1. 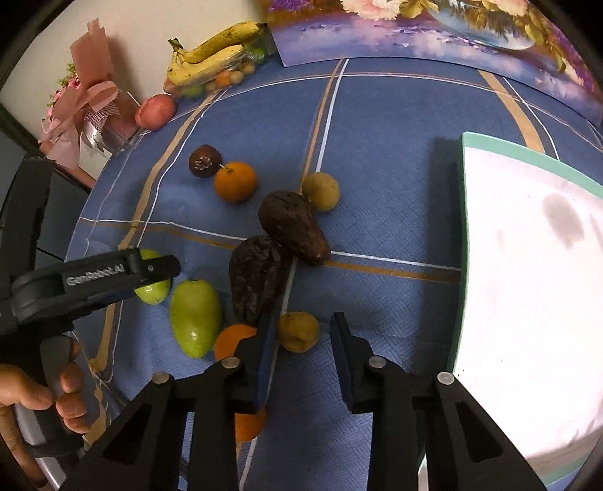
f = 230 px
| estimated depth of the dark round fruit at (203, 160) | 0.197m |
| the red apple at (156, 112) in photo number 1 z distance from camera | 0.306m |
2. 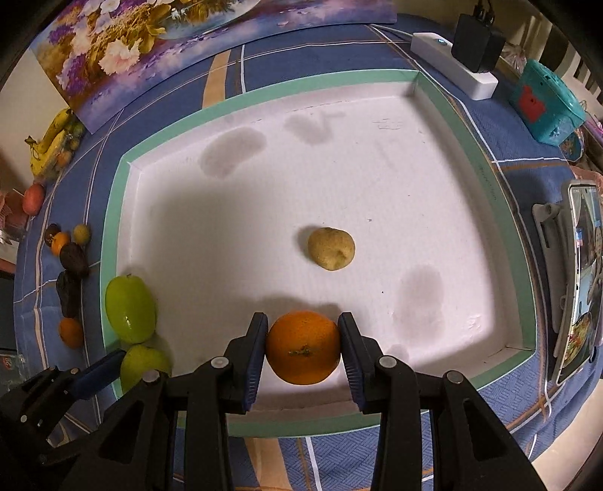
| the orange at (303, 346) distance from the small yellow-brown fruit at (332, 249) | 0.051m |
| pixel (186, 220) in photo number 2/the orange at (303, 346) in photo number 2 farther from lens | pixel (186, 220) in photo number 2 |
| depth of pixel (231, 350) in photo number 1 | 0.117m |
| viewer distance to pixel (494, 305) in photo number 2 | 0.112m |
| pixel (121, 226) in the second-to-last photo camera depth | 0.260m |
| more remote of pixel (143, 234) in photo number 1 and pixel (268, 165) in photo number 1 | pixel (143, 234) in photo number 1 |
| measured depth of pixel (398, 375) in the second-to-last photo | 0.068m |
